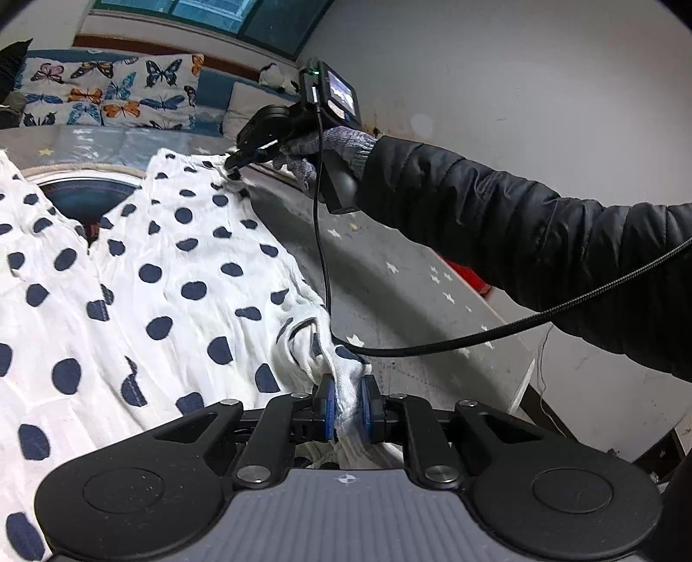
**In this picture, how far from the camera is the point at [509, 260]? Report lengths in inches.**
around 10.6 in

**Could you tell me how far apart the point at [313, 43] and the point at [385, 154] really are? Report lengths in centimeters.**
around 304.7 cm

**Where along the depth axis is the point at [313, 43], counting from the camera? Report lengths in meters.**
around 2.273 m

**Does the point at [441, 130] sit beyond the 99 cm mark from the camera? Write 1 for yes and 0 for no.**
1

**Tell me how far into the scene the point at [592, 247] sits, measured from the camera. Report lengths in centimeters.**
around 21.8 cm

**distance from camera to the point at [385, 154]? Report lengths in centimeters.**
around 29.6 cm

